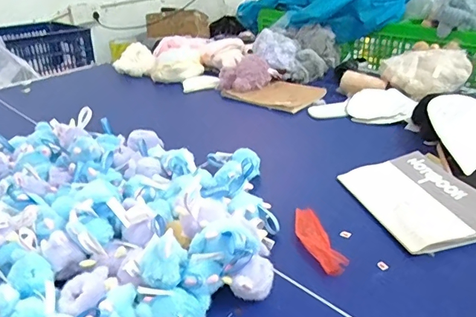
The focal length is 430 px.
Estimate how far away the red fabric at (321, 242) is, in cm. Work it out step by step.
Endpoints: (296, 209), (341, 273)
Real size ≈ 10.2 cm
Apparent size = √((341 − 296)² + (273 − 209)²) = 78 px
Depth = focal length × real size / apparent size = 430 × 10.2 / 78 = 56.2 cm
